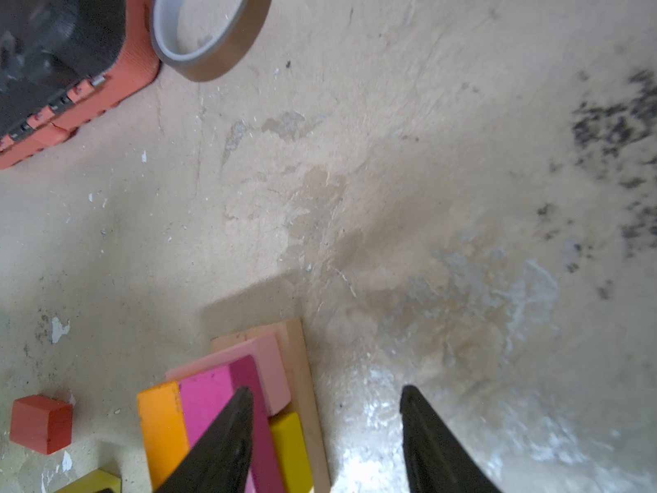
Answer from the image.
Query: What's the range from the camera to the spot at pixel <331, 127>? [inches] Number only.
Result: 5.6
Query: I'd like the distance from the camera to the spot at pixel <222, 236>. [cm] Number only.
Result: 16.7
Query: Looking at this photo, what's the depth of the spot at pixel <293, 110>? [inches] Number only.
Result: 6.0
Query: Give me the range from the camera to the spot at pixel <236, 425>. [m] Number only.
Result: 0.081
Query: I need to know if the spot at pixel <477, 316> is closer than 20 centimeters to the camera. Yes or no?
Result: yes
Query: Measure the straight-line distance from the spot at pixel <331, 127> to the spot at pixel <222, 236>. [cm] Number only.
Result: 8.7
